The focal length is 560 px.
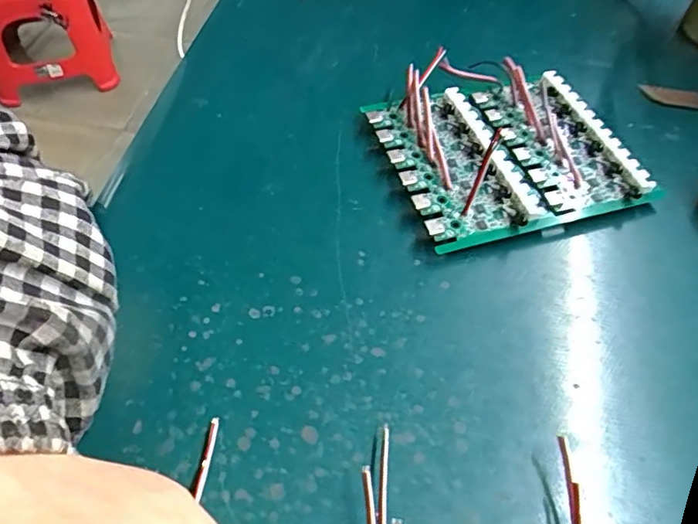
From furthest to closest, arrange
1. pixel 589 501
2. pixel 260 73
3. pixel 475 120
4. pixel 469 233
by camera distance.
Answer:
1. pixel 260 73
2. pixel 475 120
3. pixel 469 233
4. pixel 589 501

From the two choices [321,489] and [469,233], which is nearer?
[321,489]

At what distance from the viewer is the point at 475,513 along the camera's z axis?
193mm

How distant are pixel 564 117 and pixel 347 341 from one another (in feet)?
0.572

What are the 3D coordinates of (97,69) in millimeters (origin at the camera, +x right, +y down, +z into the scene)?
(-613, -468, 1364)

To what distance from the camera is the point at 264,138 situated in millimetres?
299

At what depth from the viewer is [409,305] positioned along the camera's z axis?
0.792 ft

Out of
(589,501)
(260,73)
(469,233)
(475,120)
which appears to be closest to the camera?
(589,501)

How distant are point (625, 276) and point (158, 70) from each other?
5.156ft

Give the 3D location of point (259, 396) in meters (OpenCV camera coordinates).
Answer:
(-0.035, 0.052, 0.215)

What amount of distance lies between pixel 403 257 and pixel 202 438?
0.116 meters

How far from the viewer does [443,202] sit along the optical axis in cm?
26.6

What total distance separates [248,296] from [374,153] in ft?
0.359

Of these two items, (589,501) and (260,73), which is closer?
(589,501)

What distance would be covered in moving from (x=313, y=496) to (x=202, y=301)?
0.304 feet

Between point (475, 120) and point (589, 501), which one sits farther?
point (475, 120)

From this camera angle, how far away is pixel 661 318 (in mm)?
242

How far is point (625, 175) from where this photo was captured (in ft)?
0.901

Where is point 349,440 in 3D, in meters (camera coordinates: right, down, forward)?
(0.000, 0.066, 0.207)

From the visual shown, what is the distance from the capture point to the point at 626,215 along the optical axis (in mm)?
278

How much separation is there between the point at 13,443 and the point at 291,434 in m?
0.091

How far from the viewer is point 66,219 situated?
0.211 meters

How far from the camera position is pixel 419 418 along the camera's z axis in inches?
8.36
